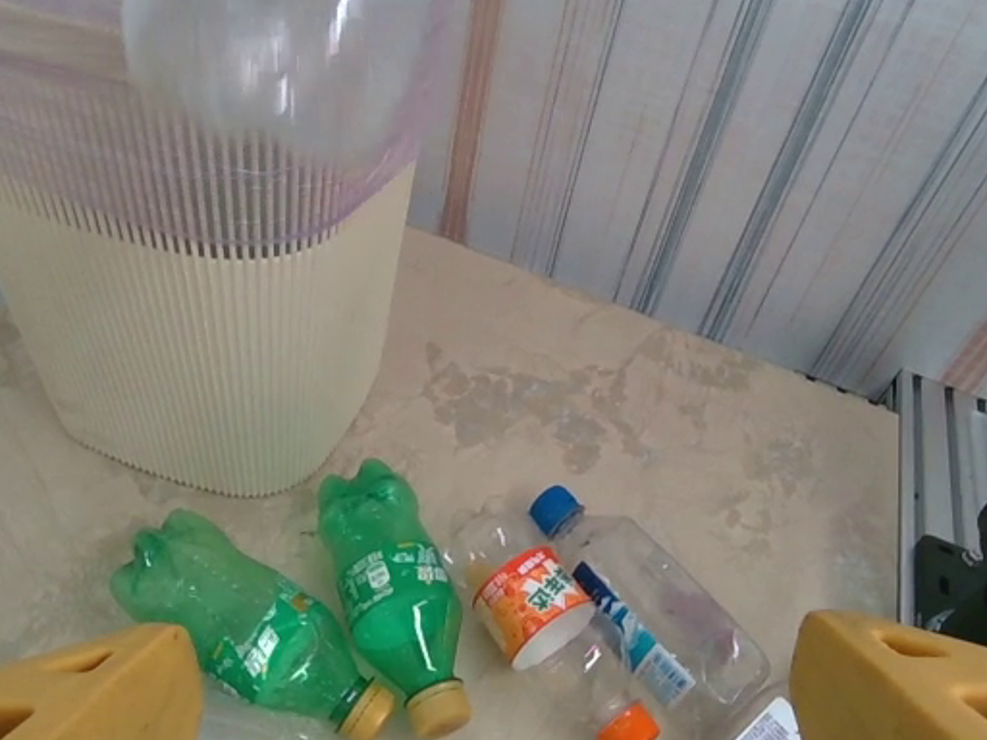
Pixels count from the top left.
Operator: Getting the blue cap at (556, 505) to the bottle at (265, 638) means moving it which way on screen, right or left?
Robot: left
Operator: in the photo, does the blue cap at (556, 505) have to go down or up to get to the bottle?
Robot: down
